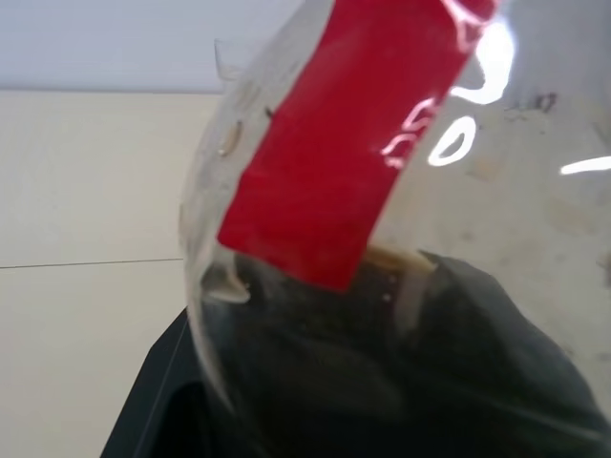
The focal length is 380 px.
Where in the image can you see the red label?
[344,142]

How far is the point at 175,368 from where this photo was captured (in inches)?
2.64
